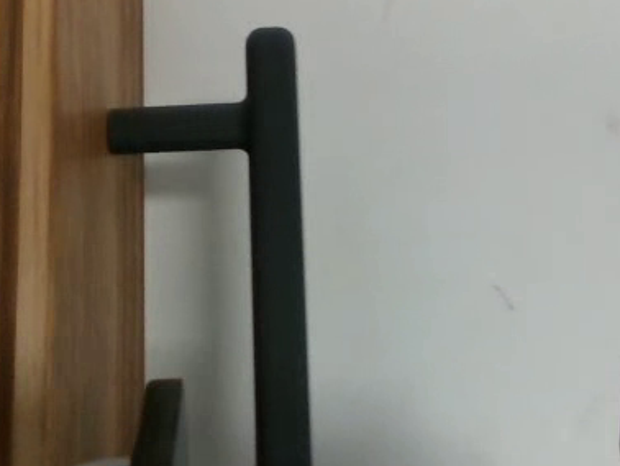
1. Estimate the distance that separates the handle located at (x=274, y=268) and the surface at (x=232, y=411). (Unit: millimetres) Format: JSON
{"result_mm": 67}
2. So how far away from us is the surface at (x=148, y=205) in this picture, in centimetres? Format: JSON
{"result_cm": 33.1}
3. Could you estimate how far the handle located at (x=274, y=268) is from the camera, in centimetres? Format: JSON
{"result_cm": 26.4}
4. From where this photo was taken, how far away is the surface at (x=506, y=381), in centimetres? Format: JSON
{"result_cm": 30.9}
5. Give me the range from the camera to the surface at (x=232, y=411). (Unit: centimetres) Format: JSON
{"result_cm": 31.0}
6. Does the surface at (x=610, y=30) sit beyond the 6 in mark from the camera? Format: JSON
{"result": true}
